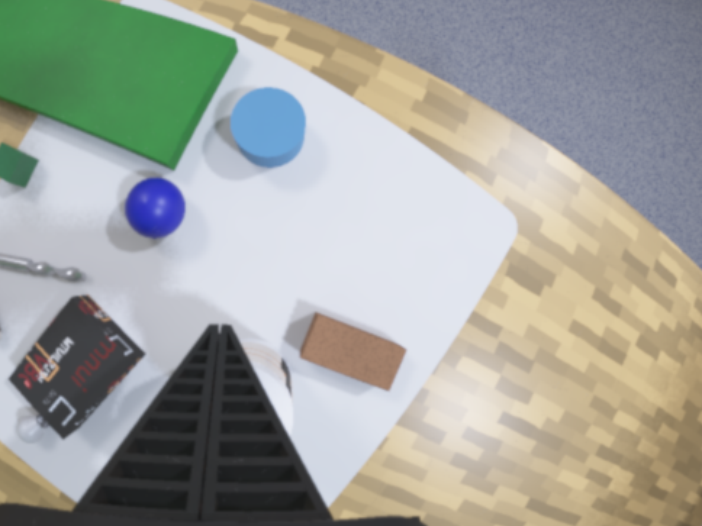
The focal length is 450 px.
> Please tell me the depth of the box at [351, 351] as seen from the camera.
The depth is 0.275 m.
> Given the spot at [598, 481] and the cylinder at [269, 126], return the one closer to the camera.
The closer one is the cylinder at [269, 126].
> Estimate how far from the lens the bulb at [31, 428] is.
The bulb at [31, 428] sits about 0.247 m away.
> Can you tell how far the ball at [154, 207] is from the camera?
It's 0.246 m away.
